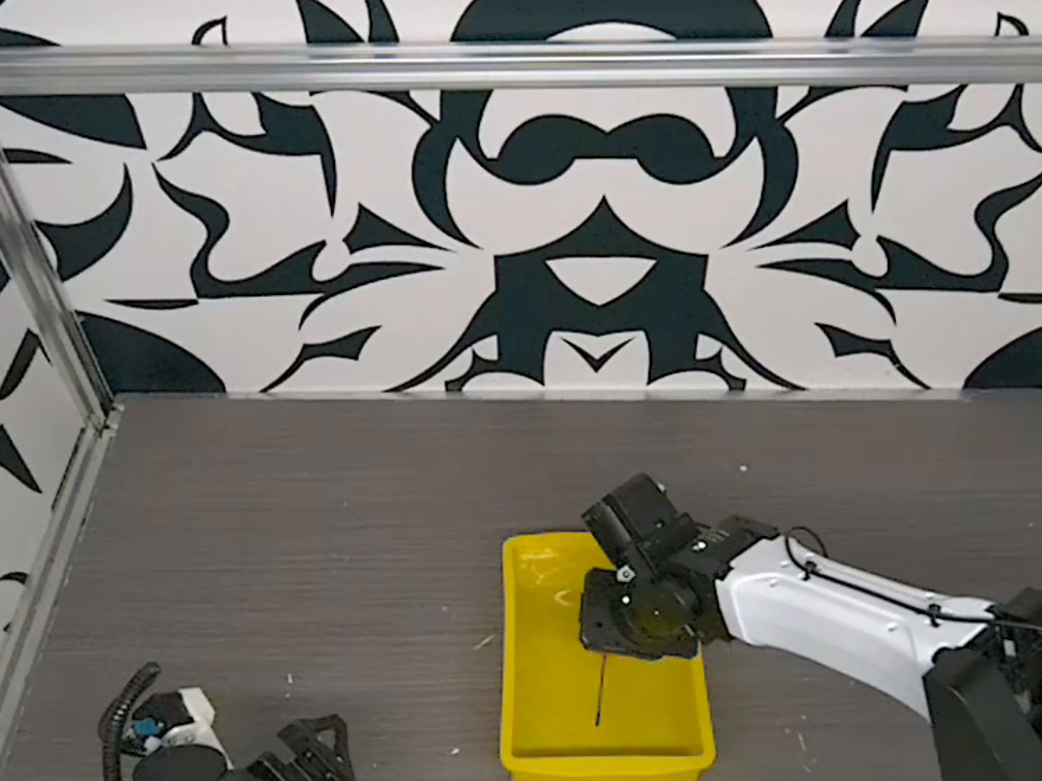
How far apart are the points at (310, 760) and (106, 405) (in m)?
0.689
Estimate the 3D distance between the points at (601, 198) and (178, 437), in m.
0.560
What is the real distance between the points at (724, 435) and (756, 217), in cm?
26.9
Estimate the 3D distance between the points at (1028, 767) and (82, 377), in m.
1.081
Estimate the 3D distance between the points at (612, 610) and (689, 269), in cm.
44.9
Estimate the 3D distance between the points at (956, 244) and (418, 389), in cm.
63.0
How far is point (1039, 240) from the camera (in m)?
1.126
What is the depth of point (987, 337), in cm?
122.7
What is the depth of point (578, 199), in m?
1.083
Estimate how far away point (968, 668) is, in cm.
53.9
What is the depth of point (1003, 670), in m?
0.586
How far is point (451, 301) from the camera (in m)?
1.180
